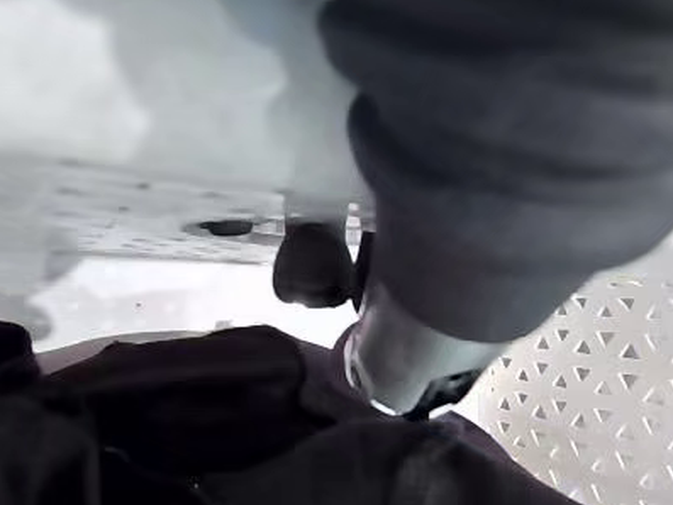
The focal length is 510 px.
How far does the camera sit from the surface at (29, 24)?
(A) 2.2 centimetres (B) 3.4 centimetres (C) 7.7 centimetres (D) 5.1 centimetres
(D) 5.1 centimetres
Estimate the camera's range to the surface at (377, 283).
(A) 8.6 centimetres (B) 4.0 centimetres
(A) 8.6 centimetres
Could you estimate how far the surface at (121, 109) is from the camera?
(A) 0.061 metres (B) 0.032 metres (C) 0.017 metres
(A) 0.061 metres
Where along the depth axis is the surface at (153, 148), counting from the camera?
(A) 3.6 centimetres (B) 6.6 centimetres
(B) 6.6 centimetres
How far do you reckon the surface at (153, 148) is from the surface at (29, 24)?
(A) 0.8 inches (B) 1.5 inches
(A) 0.8 inches
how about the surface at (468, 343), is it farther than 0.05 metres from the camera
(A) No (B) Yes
(B) Yes
